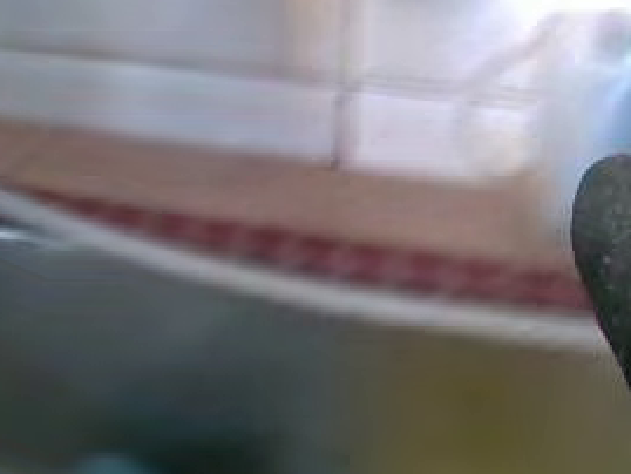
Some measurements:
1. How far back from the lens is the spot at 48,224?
Roughly 358 mm.
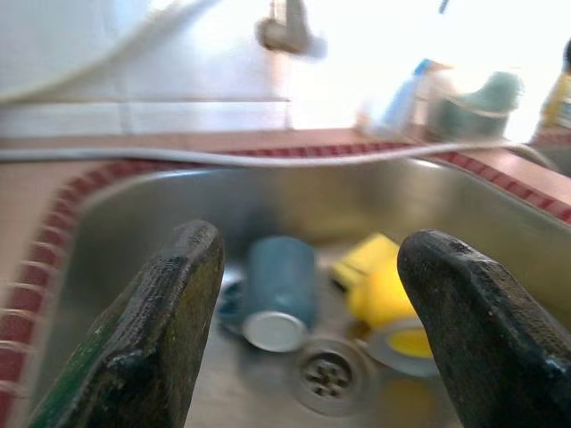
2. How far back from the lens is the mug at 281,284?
Roughly 326 mm.
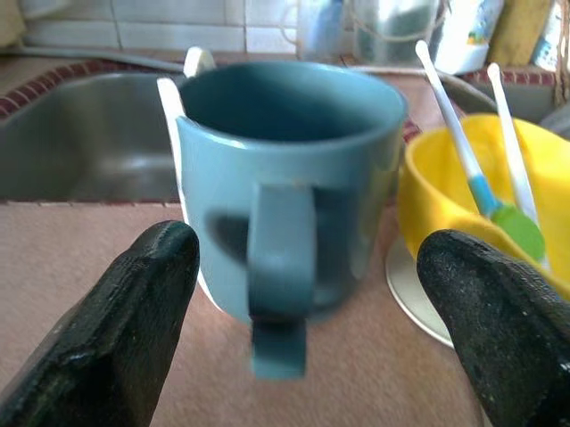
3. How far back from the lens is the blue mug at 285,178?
Roughly 92 mm.
